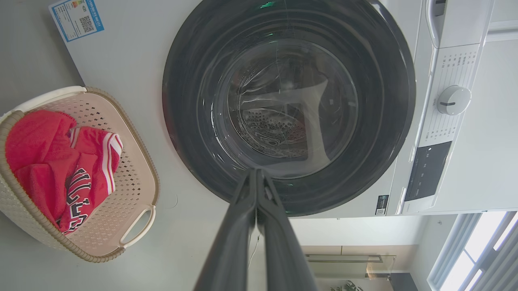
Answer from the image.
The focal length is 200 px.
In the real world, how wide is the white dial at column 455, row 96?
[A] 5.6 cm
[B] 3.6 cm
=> A
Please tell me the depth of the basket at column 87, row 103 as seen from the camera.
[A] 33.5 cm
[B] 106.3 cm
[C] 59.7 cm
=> A
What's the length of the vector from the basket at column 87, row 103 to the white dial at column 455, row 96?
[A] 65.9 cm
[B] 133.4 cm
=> A
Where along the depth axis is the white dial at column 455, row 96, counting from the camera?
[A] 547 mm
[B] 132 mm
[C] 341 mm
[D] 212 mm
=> C
